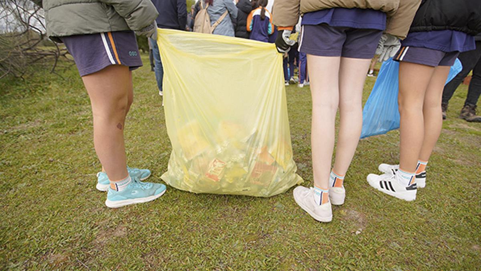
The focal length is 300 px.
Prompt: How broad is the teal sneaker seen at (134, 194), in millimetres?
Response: Edge to edge, the teal sneaker seen at (134, 194) spans 107 millimetres.

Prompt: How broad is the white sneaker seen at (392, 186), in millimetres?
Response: Edge to edge, the white sneaker seen at (392, 186) spans 93 millimetres.

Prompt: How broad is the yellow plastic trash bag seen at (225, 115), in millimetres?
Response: Edge to edge, the yellow plastic trash bag seen at (225, 115) spans 495 millimetres.

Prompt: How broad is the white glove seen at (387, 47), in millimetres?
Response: Edge to edge, the white glove seen at (387, 47) spans 81 millimetres.

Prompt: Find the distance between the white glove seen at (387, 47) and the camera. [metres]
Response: The white glove seen at (387, 47) appears at a camera distance of 1.200 metres.

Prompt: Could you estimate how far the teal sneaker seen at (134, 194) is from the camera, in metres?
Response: The teal sneaker seen at (134, 194) lies at roughly 1.237 metres from the camera.

